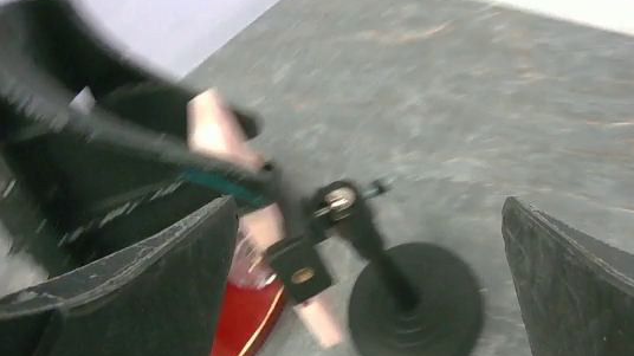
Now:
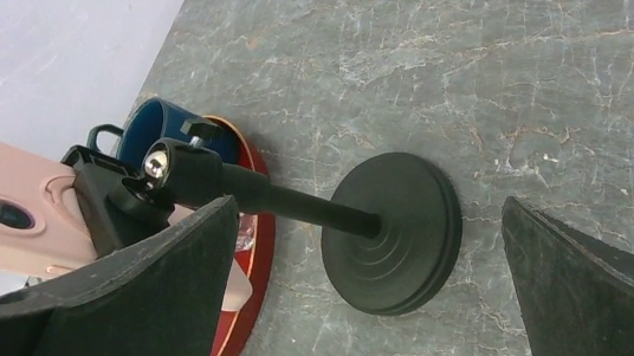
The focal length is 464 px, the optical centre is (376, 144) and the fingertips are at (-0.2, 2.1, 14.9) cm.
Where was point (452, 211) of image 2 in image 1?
[479, 306]
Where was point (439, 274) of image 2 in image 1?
out of view
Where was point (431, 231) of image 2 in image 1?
[460, 318]
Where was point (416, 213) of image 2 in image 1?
[450, 300]
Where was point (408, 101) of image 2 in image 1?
[453, 206]
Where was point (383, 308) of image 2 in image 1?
out of view
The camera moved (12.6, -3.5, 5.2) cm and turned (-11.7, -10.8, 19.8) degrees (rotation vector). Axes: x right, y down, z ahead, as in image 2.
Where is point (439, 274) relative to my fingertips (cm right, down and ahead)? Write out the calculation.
Match in image 1: out of view, so can't triangulate
Estimated depth ≈ 28.6 cm
Right of the camera = (x - centre x) * depth / focal length = (439 - 376) * 28.6 / 464 = 3.9 cm
Down from the camera = (y - centre y) * depth / focal length = (274 - 144) * 28.6 / 464 = 8.0 cm
From the fingertips = (right, down, depth) - fingertips = (3.9, 8.0, 28.6) - (-0.2, 2.1, 14.9) = (4.1, 5.9, 13.7) cm
Between the fingers? no
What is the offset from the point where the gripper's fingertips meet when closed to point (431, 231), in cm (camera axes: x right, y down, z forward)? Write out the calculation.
Match in image 1: (460, 318)
Lens distortion: small
Without the rotation = (460, 318) rotated by (11.7, 10.8, -19.8) degrees = (587, 172)
Shift in x = 587 - 431 = 156 px
Pixels from centre = 587 - 376 = 211 px
Depth = (focal length * move right - pixels from centre * move ahead) / shift = (464 * 12.6 - 211 * 5.2) / 156 = (5846.4 - 1097.2) / 156 = 4749.2 / 156 = 30.4 cm
Right of the camera = (x - centre x) * depth / focal length = (431 - 376) * 30.4 / 464 = 3.6 cm
Down from the camera = (y - centre y) * depth / focal length = (231 - 144) * 30.4 / 464 = 5.7 cm
From the fingertips = (right, down, depth) - fingertips = (3.6, 5.7, 30.4) - (-0.2, 2.1, 14.9) = (3.8, 3.6, 15.5) cm
Between the fingers? no
